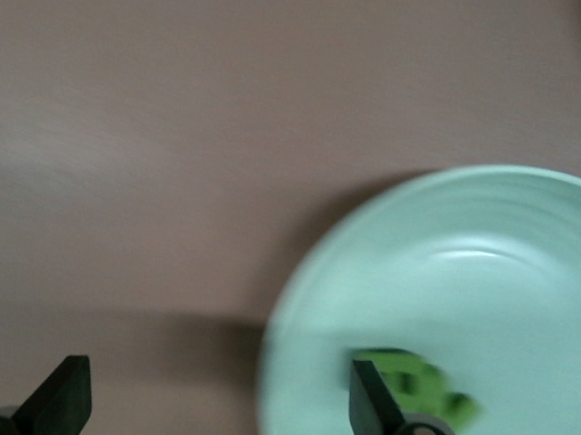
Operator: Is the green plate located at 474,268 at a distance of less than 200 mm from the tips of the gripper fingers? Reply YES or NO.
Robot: YES
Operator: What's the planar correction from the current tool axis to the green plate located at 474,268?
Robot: 116 mm to the right, 33 mm up
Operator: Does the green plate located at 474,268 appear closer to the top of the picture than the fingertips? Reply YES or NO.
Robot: YES
